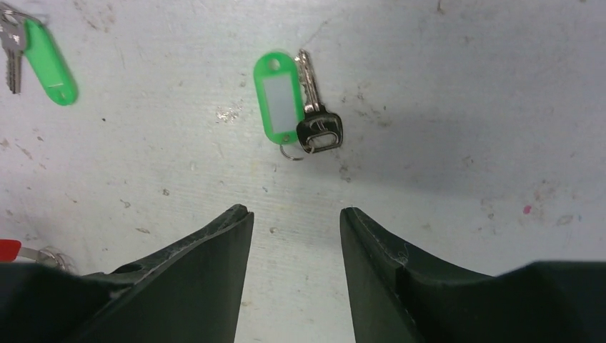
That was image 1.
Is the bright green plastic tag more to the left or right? left
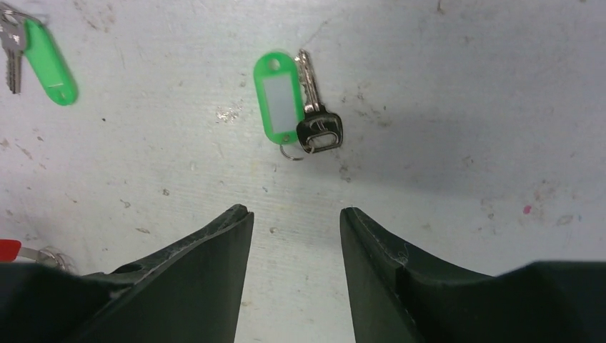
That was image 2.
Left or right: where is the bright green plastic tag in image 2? left
